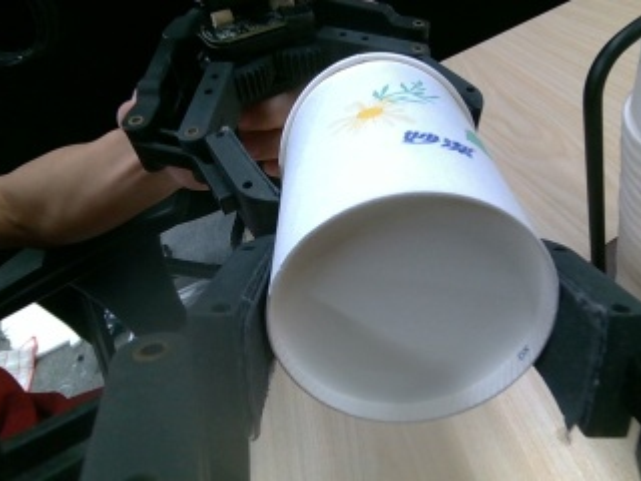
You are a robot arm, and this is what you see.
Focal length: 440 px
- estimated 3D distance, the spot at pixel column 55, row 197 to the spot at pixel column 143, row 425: 402 millimeters.
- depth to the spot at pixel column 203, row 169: 146 millimeters.
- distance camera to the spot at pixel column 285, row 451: 230 millimeters.
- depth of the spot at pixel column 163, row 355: 60 millimeters.
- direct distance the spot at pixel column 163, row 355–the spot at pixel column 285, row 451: 195 millimeters.
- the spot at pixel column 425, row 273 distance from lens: 65 millimeters.
